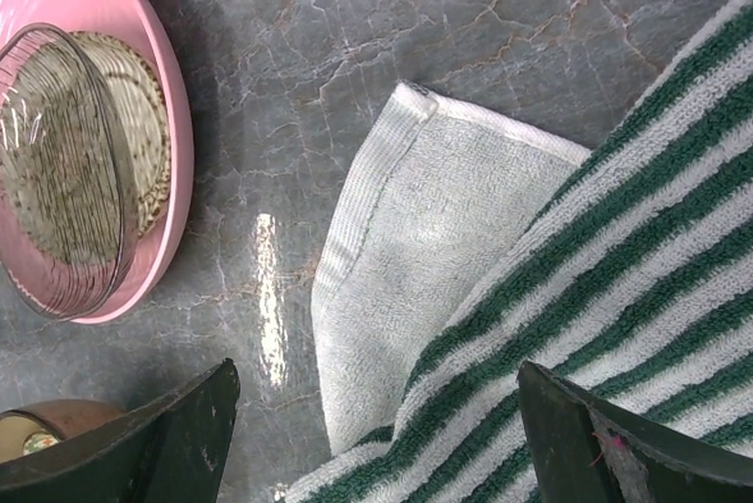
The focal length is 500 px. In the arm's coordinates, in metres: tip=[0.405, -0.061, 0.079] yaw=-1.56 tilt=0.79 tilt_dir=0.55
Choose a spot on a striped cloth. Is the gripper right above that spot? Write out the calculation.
Striped cloth: pixel (646, 287)
Spot straight below the gripper: (419, 350)
Offset right in the image ≈ 0.069 m
Offset up in the image ≈ 0.025 m
Image right, in the arm's axes = (cos(yaw), sin(yaw)) = (cos(-1.56), sin(-1.56)) = (0.011, -1.000)
Image up, in the arm's axes = (-sin(yaw), cos(yaw)) = (1.000, 0.011)
Move = offset right · image right + offset up · image up = 0.069 · (0.011, -1.000) + 0.025 · (1.000, 0.011) = (0.026, -0.069) m
Target = tip + move = (0.405, -0.061) + (0.026, -0.069) = (0.431, -0.130) m
Distance to move = √(0.026² + (-0.069)²) = 0.074 m
Lined up (within 0.02 m)? 0.074 ≥ 0.02, so no
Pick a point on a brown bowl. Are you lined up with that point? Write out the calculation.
Brown bowl: pixel (21, 431)
Spot straight below the gripper: (419, 350)
Offset right in the image ≈ -0.248 m
Offset up in the image ≈ -0.080 m
Image right, in the arm's axes = (cos(yaw), sin(yaw)) = (cos(-1.56), sin(-1.56)) = (0.011, -1.000)
Image up, in the arm's axes = (-sin(yaw), cos(yaw)) = (1.000, 0.011)
Move = offset right · image right + offset up · image up = -0.248 · (0.011, -1.000) + (-0.080) · (1.000, 0.011) = (-0.083, 0.247) m
Target = tip + move = (0.405, -0.061) + (-0.083, 0.247) = (0.322, 0.186) m
Distance to move = √((-0.083)² + 0.247²) = 0.261 m
Lined up (within 0.02 m)? 0.261 ≥ 0.02, so no
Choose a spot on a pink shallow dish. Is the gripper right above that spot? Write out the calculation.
Pink shallow dish: pixel (128, 19)
Spot straight below the gripper: (419, 350)
Offset right in the image ≈ -0.162 m
Offset up in the image ≈ 0.138 m
Image right, in the arm's axes = (cos(yaw), sin(yaw)) = (cos(-1.56), sin(-1.56)) = (0.011, -1.000)
Image up, in the arm's axes = (-sin(yaw), cos(yaw)) = (1.000, 0.011)
Move = offset right · image right + offset up · image up = -0.162 · (0.011, -1.000) + 0.138 · (1.000, 0.011) = (0.136, 0.164) m
Target = tip + move = (0.405, -0.061) + (0.136, 0.164) = (0.541, 0.103) m
Distance to move = √(0.136² + 0.164²) = 0.213 m
Lined up (within 0.02 m)? 0.213 ≥ 0.02, so no
